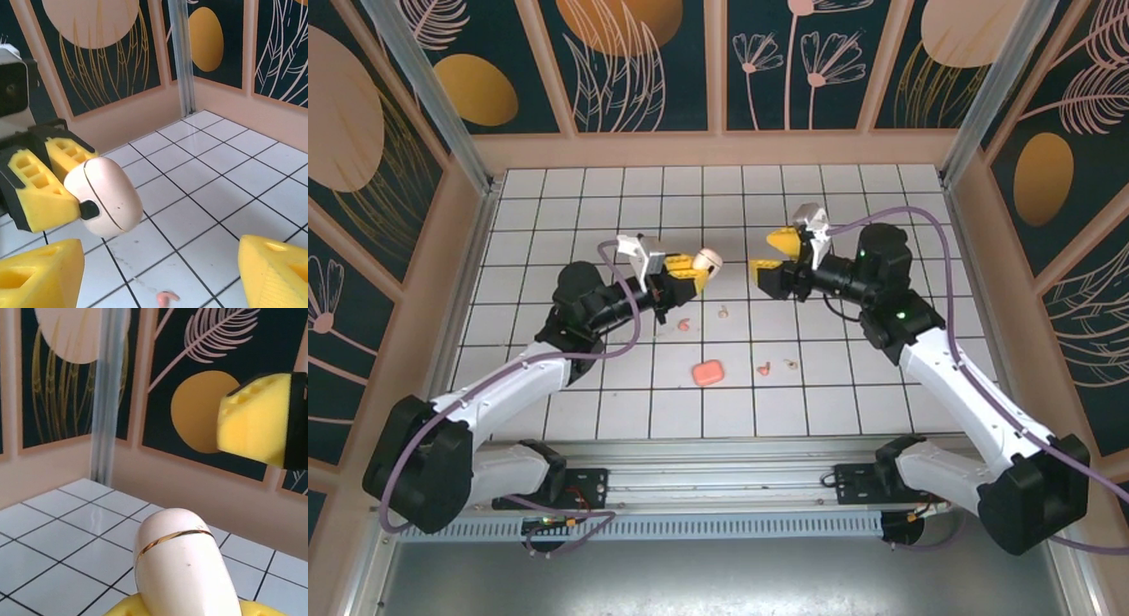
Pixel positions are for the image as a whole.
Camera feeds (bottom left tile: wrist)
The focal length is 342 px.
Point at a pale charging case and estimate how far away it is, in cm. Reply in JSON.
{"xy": [187, 607], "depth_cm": 7.3}
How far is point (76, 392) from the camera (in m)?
0.746
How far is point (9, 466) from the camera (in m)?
0.645
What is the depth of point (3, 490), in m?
0.648
